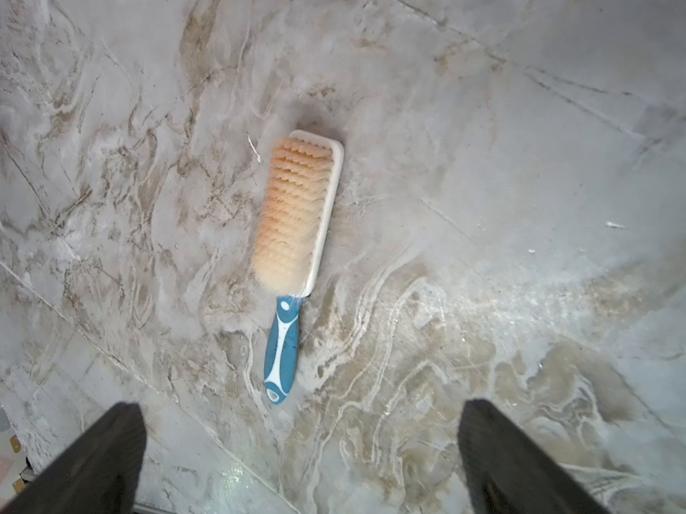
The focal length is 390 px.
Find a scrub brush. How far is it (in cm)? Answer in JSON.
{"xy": [306, 163], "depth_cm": 19.6}
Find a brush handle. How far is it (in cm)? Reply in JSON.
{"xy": [286, 318], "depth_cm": 25.3}
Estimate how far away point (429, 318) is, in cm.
21.8
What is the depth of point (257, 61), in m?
0.226
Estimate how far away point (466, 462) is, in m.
0.095
